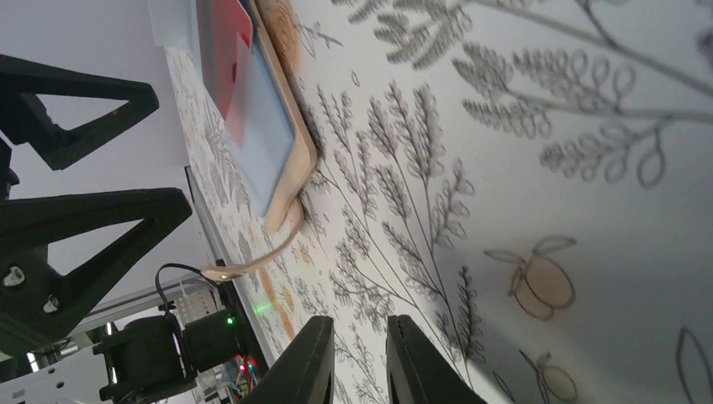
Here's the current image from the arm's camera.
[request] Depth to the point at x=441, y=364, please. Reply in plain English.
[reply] The depth of the point at x=441, y=364 is 2.5 in.
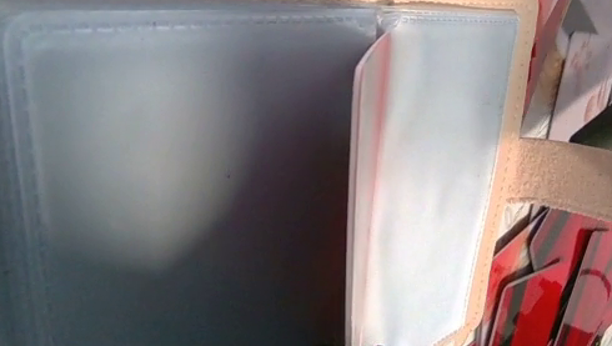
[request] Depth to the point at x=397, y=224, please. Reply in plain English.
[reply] The depth of the point at x=397, y=224 is 4.9 in.
